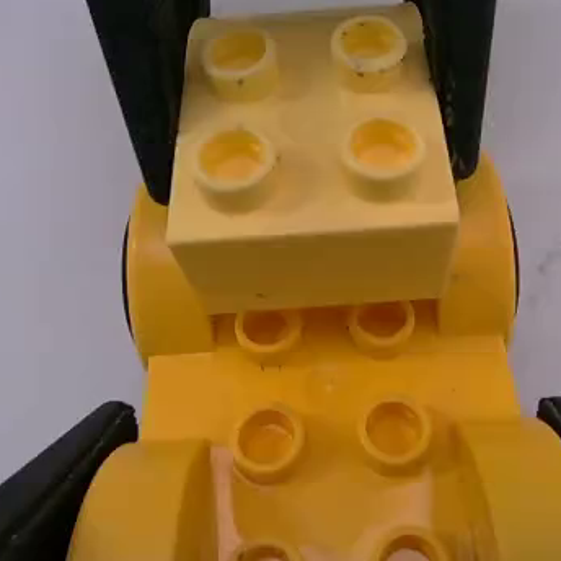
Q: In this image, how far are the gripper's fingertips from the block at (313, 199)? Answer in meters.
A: about 0.042 m
